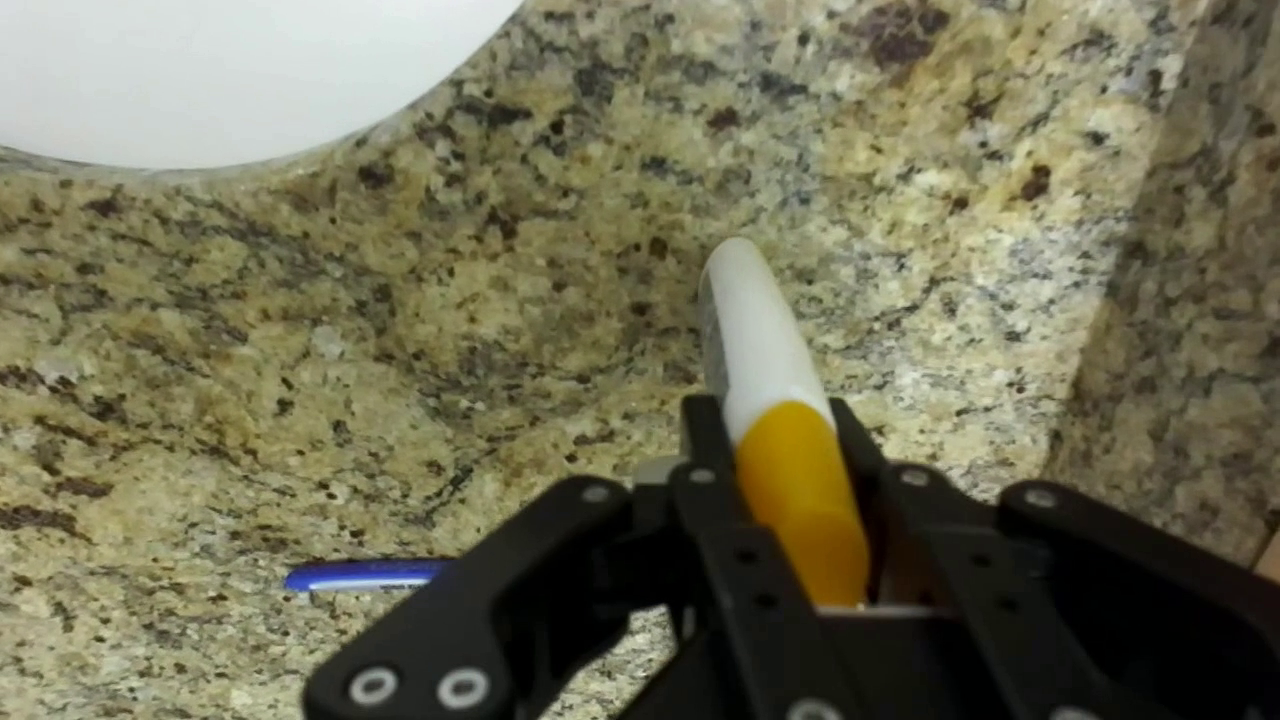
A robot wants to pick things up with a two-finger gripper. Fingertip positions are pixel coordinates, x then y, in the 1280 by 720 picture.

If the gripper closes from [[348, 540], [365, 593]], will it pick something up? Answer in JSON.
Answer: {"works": true}

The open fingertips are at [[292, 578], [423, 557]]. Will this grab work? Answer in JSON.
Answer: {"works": false, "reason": "slips"}

